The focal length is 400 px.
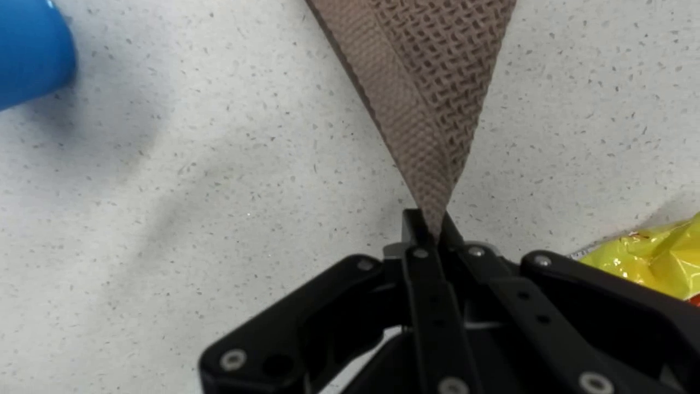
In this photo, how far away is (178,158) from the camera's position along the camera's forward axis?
229mm

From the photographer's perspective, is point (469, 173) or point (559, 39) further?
point (469, 173)

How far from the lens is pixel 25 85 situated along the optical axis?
17.9 centimetres

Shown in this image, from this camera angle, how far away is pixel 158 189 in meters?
0.237

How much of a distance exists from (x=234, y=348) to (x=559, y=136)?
0.201 m

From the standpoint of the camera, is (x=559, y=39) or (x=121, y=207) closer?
(x=559, y=39)

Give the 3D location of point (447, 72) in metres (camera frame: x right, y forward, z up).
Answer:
(0.035, 0.150, 0.045)

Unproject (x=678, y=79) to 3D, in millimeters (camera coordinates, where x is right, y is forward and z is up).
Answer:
(166, 204, 58)

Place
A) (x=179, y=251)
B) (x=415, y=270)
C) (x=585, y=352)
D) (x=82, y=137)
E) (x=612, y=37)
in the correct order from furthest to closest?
(x=179, y=251), (x=82, y=137), (x=612, y=37), (x=415, y=270), (x=585, y=352)

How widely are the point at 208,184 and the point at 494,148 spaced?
16.5 cm

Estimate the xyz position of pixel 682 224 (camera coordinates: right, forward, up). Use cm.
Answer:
(17.1, 20.7, -1.7)

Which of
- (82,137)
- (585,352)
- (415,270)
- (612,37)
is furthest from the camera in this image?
(82,137)

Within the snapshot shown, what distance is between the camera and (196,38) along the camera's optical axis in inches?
7.96

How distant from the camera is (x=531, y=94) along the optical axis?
209mm

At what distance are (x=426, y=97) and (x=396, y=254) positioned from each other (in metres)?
0.062

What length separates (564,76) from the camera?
20.5cm

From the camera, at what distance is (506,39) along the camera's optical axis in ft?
0.650

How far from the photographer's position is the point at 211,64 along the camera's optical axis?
20.7cm

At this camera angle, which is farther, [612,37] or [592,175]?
[592,175]

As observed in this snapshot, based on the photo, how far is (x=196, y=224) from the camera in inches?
9.68

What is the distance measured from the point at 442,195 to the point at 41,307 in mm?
288

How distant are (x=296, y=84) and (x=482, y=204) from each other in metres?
0.126

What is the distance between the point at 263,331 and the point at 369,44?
118 millimetres
